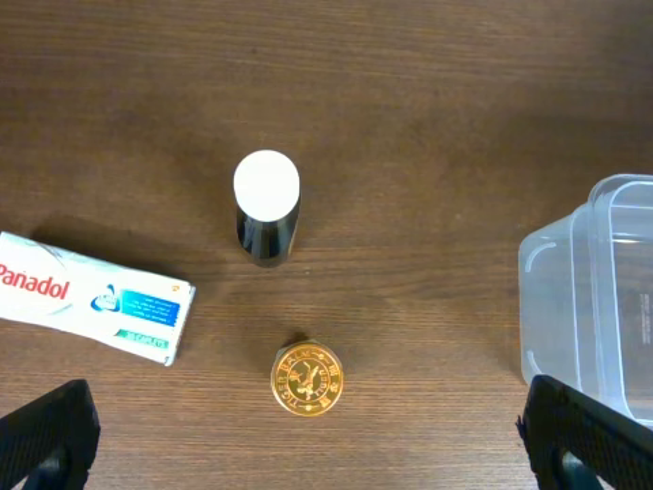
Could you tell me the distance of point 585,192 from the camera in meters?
0.339

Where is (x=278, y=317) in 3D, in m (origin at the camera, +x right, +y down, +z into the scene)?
(-0.033, 0.049, 0.298)

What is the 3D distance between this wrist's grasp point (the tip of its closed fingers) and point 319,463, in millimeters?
215

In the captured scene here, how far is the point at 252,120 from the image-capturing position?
0.324 meters

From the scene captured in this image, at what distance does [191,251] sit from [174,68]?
0.458 feet

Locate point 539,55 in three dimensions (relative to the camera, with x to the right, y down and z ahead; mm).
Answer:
(171, -153, 359)

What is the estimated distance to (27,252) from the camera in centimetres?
25.9

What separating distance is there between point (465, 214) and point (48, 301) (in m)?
0.281

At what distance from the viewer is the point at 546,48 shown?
36.1 cm

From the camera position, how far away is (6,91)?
310 mm

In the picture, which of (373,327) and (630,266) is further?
(630,266)

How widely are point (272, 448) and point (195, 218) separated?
16.1 centimetres

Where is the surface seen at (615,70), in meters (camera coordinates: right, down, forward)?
(0.235, -0.142, 0.363)

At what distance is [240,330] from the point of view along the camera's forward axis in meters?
0.294

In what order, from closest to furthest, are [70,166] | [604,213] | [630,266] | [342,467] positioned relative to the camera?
[604,213] < [342,467] < [70,166] < [630,266]

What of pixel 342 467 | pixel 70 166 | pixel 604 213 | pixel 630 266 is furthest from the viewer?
pixel 630 266

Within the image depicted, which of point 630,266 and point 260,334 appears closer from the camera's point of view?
point 260,334

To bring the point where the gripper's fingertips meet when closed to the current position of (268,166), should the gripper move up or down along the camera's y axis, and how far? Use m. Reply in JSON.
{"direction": "up", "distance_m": 0.069}

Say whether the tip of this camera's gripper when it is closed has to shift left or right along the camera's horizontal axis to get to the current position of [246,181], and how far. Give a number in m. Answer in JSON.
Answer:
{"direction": "left", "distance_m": 0.033}

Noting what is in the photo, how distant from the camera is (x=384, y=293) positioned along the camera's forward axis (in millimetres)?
309

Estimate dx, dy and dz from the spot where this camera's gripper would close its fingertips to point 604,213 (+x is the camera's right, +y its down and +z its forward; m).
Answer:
(0.144, -0.050, 0.130)

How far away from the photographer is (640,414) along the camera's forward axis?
309 mm

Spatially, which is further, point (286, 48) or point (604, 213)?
point (286, 48)

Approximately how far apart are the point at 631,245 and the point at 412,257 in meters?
0.168

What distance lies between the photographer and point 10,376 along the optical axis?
27.4 cm

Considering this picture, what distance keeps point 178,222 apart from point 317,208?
0.319 feet

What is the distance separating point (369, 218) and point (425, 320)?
81 millimetres
